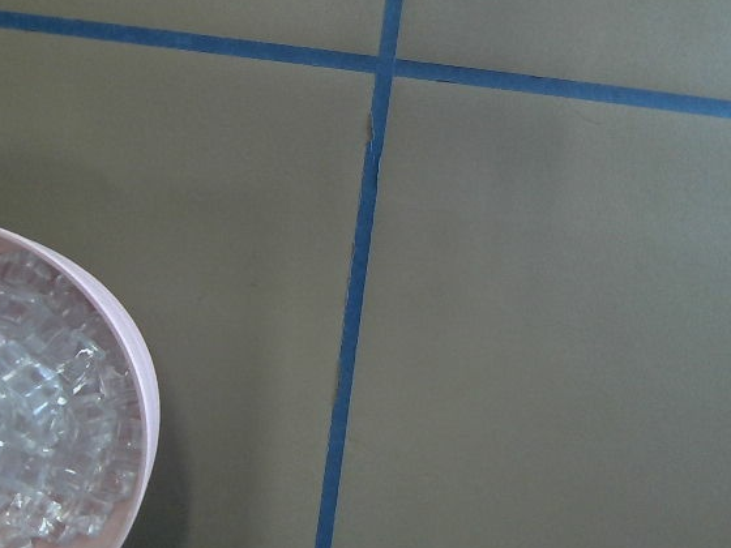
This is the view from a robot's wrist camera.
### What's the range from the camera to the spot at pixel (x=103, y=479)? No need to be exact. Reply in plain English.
The scene depth at the spot at pixel (x=103, y=479) is 314 mm.

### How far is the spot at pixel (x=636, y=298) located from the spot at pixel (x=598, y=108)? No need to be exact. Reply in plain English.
The spot at pixel (x=636, y=298) and the spot at pixel (x=598, y=108) sit about 115 mm from each other.

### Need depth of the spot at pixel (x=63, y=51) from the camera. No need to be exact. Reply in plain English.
The depth of the spot at pixel (x=63, y=51) is 358 mm.

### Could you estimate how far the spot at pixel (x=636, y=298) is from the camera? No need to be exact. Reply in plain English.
From the viewpoint of this photo, the spot at pixel (x=636, y=298) is 366 mm away.

